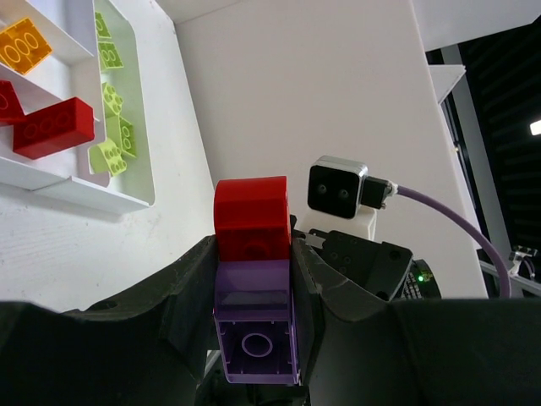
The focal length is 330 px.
nearer the camera, pixel column 423, row 126 or pixel column 38, row 210 ... Pixel column 38, row 210
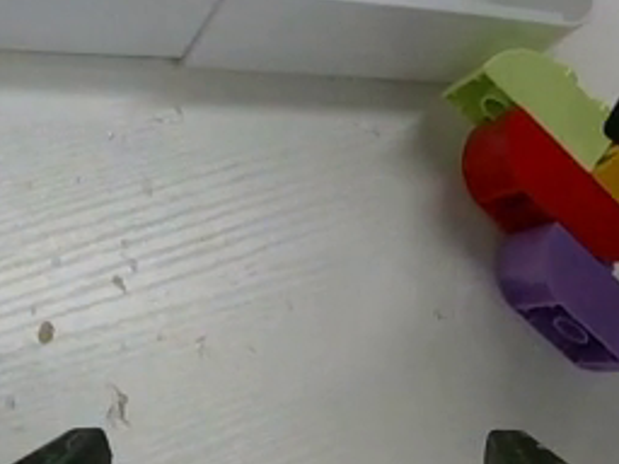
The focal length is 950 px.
nearer the camera, pixel column 6, row 172 or pixel column 458, row 281 ... Pixel column 6, row 172
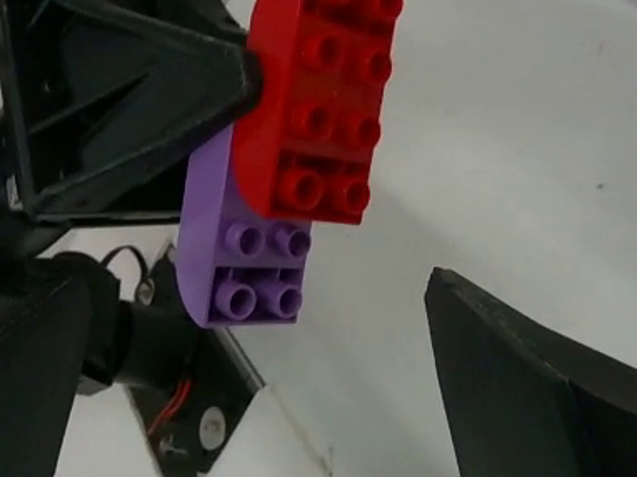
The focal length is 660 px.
nearer the camera, pixel column 89, row 264 or pixel column 67, row 74 ... Pixel column 67, row 74
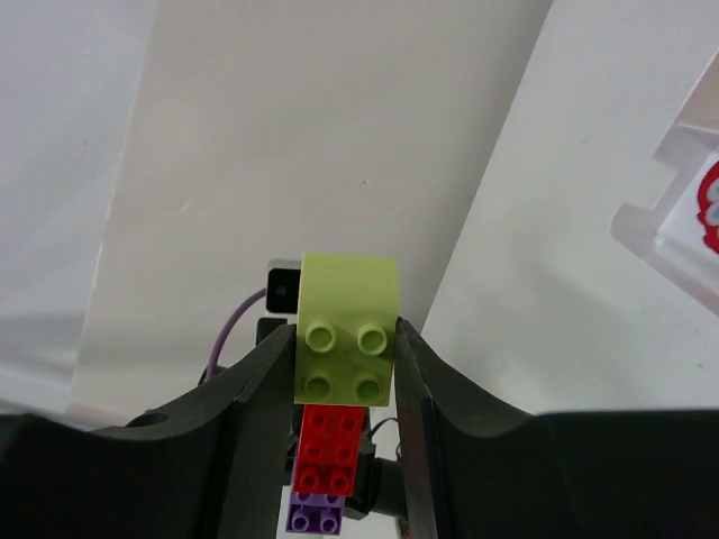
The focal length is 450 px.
nearer the camera, pixel column 271, row 229 or pixel column 373, row 502 ... Pixel column 373, row 502
